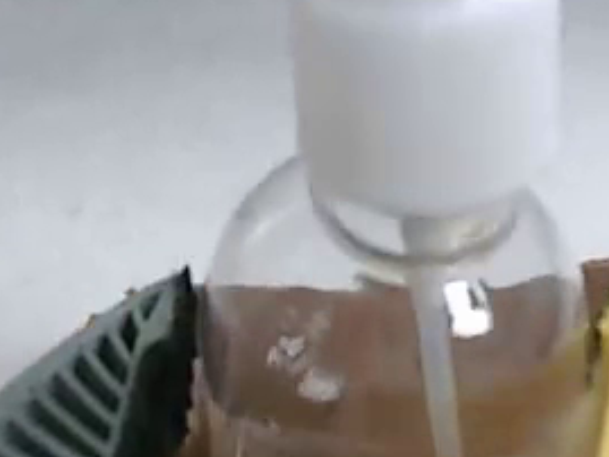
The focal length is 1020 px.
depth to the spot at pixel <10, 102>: 28.9 centimeters
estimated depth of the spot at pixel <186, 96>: 29.2 centimeters
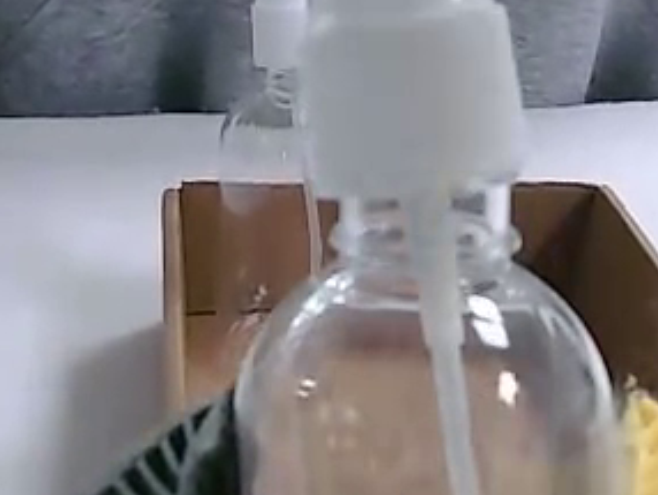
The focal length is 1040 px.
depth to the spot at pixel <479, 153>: 9.4 centimeters
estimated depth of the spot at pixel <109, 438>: 32.3 centimeters
